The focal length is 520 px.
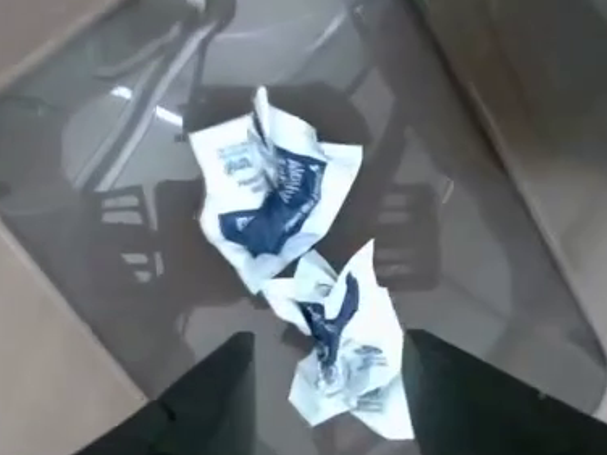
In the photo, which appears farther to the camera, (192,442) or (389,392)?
(389,392)

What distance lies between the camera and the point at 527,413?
0.223 ft

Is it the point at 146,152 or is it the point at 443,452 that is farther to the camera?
the point at 146,152

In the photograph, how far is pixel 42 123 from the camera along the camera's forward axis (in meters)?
0.130

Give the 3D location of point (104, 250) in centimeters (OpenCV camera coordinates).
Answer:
(-5.3, 0.6, 13.7)

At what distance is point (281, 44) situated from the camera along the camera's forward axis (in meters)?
0.133

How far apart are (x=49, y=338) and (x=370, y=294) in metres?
0.089

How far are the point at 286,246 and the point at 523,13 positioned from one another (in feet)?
0.275

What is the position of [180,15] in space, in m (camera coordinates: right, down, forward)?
(-0.030, -0.052, 0.129)

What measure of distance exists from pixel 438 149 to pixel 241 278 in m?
0.062

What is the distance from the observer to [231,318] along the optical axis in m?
0.144

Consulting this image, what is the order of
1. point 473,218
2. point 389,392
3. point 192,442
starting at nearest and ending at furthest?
point 192,442 < point 389,392 < point 473,218

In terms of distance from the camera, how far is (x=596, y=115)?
0.474 feet

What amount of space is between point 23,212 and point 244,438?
0.088 m

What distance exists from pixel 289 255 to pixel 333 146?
0.030m

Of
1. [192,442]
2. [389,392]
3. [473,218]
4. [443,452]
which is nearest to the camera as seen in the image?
[192,442]

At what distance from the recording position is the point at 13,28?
125mm

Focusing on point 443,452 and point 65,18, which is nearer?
point 443,452

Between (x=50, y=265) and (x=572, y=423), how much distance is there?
0.408ft

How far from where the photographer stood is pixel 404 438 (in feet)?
0.423

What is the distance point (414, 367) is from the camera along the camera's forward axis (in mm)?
97

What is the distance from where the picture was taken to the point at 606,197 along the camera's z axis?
150mm

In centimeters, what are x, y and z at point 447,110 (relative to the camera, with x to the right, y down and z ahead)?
(3.7, -3.0, 14.0)
